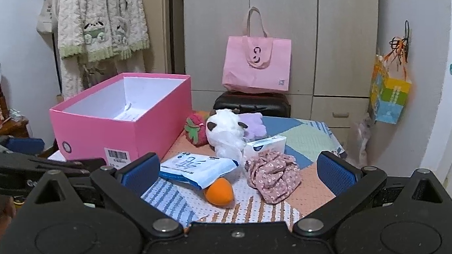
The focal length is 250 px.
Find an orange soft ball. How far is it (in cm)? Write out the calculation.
Pixel: (220, 193)
Opposite edges: (211, 183), (228, 203)
Span in the image = √((228 - 211)² + (203 - 183)²) = 26 px
Physical span ≈ 3.5 cm
Distance from the camera = focal length × physical span / span in the image = 250 × 3.5 / 26 = 33.7 cm
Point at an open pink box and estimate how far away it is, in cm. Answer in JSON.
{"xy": [110, 131], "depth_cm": 34.4}
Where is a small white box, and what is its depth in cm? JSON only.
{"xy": [264, 146], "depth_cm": 41.0}
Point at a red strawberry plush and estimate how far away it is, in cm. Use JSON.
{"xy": [197, 129], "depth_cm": 48.6}
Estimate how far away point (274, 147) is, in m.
0.427
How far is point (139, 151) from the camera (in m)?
0.353
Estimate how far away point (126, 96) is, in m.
0.645
